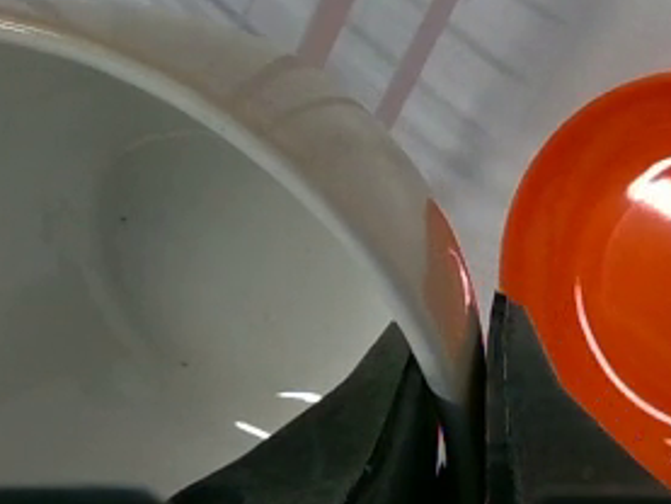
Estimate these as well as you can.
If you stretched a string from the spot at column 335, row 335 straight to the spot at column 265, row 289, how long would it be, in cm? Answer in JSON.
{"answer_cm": 1.6}
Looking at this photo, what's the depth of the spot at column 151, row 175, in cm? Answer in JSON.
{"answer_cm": 18.0}
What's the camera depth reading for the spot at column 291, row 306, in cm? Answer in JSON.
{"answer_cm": 18.7}
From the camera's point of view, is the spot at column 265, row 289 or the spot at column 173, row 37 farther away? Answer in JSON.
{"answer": "spot at column 265, row 289"}
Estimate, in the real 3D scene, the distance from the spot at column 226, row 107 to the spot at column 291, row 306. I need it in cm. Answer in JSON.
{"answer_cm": 8.4}
